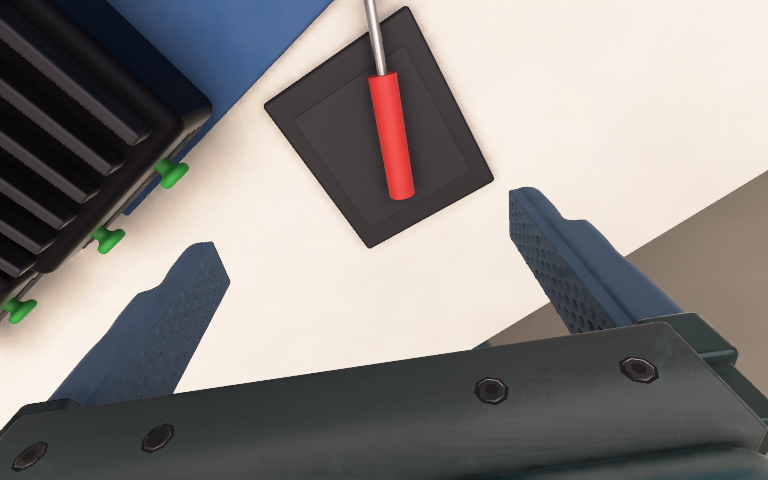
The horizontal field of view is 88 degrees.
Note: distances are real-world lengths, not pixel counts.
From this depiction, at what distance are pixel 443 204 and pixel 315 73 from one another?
4.96 inches

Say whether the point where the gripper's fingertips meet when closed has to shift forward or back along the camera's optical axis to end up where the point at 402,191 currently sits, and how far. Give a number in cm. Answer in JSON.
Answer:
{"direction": "forward", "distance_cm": 11.9}

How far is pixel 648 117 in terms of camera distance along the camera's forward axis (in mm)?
276

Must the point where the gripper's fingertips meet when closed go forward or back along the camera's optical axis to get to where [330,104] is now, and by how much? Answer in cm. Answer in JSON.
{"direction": "forward", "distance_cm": 10.5}

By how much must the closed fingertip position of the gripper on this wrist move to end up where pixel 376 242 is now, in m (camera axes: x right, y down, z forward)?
(0.002, 0.003, 0.158)

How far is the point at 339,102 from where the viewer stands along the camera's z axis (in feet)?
0.84

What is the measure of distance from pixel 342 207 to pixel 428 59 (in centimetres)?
11.6

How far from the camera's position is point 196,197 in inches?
11.57

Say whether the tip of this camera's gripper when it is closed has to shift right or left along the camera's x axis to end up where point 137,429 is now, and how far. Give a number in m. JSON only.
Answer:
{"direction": "left", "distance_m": 0.030}

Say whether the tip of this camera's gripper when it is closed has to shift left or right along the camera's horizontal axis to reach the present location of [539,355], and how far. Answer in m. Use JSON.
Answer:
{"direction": "right", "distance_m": 0.032}

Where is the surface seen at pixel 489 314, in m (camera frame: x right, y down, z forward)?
(0.095, 0.067, 0.358)

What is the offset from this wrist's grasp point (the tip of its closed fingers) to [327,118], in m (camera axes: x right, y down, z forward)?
(-0.029, -0.079, 0.109)

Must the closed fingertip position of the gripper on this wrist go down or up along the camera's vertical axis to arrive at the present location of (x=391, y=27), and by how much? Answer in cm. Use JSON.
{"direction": "up", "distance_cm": 12.7}

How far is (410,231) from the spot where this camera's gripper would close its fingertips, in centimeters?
16.4

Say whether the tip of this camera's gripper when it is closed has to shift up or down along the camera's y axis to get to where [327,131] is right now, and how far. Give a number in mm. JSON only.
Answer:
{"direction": "up", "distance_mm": 72}

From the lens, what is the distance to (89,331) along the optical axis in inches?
13.87

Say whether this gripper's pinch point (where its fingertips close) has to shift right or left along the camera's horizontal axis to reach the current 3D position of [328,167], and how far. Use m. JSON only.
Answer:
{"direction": "left", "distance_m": 0.031}

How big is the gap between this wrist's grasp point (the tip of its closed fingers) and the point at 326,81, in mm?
144

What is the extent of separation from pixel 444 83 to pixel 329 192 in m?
0.11

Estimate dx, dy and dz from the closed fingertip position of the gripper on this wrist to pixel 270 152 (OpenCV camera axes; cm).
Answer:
(-7.1, -6.1, 12.7)
